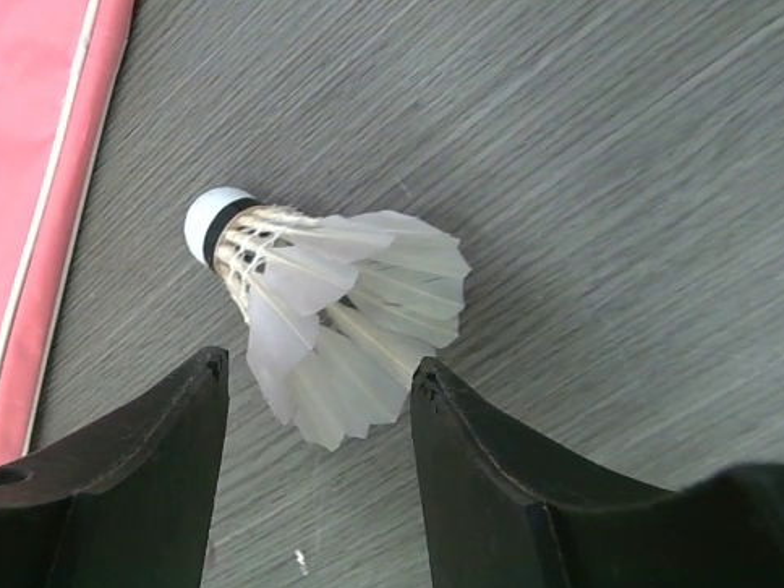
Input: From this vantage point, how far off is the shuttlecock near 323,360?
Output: 166 millimeters
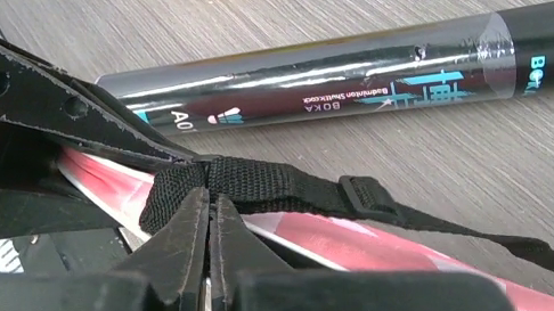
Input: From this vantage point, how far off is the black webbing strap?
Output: 152 millimeters
